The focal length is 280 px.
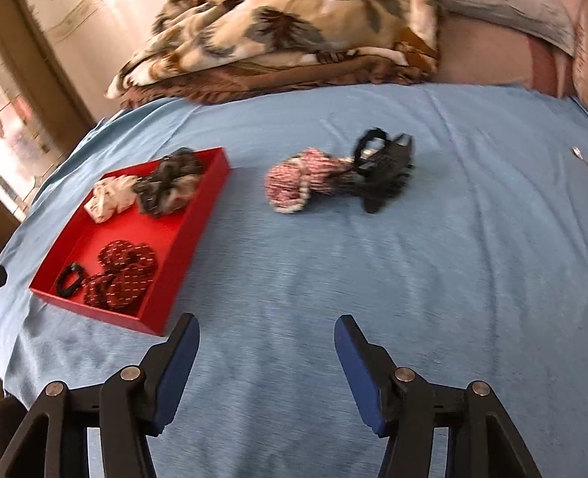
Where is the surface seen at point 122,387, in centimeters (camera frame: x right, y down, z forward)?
(-4.9, 4.3, 6.0)

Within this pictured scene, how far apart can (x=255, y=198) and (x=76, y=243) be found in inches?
11.26

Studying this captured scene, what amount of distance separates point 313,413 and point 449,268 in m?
0.153

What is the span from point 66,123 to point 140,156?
0.860 m

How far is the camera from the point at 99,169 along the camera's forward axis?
485mm

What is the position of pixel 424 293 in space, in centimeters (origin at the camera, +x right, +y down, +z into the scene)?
(10.2, 4.1, 19.5)

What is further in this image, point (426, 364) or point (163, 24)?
point (163, 24)

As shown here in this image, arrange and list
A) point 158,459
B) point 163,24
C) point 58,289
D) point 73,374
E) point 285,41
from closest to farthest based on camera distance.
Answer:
point 158,459 → point 73,374 → point 58,289 → point 285,41 → point 163,24

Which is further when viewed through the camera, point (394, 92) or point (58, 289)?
point (394, 92)

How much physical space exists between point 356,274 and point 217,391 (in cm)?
14.1

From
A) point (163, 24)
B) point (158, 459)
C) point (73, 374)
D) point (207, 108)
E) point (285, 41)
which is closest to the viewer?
point (158, 459)

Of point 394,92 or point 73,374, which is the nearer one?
point 73,374

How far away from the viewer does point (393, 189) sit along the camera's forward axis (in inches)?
10.18

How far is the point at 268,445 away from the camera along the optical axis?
0.141 meters

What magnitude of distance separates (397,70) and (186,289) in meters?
0.522

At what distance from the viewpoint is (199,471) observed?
13.2 centimetres

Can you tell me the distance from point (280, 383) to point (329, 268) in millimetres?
100

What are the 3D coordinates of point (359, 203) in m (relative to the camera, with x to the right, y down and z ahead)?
(0.066, -0.036, 0.269)

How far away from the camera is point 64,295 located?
9.90 inches

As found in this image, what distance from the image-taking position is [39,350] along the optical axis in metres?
0.199

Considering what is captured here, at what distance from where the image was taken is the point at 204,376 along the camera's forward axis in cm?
18.2

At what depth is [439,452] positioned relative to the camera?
4.53 inches

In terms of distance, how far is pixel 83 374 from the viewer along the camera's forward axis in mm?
188
